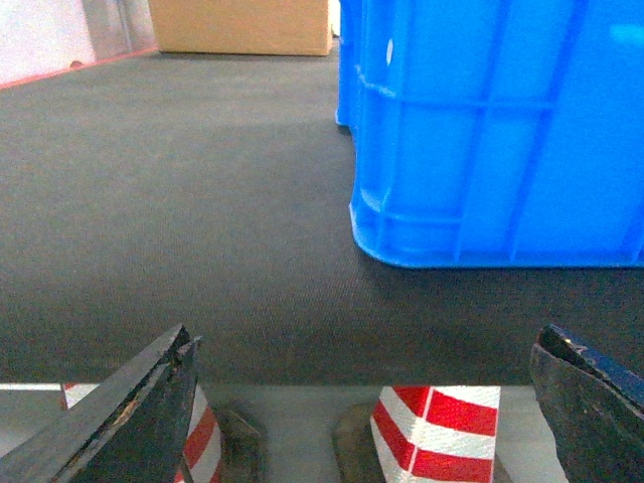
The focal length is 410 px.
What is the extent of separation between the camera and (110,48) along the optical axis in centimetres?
101.2

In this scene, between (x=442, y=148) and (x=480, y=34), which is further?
(x=442, y=148)

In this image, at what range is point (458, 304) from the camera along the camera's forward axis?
21.5 cm

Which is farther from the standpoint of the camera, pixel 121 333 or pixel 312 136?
pixel 312 136

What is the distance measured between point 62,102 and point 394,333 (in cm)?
62.9

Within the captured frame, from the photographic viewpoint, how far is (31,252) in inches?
9.47

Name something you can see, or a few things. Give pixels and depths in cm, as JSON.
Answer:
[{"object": "dark mat", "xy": [182, 201], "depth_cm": 29.4}]

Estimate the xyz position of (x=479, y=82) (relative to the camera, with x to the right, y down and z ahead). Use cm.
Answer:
(6.2, -7.1, 17.0)

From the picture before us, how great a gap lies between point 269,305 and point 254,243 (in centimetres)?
4.9

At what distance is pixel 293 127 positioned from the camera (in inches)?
18.32

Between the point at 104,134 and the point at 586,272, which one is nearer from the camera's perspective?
the point at 586,272

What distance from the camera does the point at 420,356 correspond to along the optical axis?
20.0cm

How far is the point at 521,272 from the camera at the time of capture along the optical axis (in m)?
0.226

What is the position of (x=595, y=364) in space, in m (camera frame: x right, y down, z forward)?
(0.053, 0.023, 0.082)

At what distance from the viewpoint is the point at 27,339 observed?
0.666 ft

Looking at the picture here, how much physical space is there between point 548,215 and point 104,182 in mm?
318

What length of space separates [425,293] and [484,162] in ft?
0.242

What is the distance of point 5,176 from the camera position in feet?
1.091
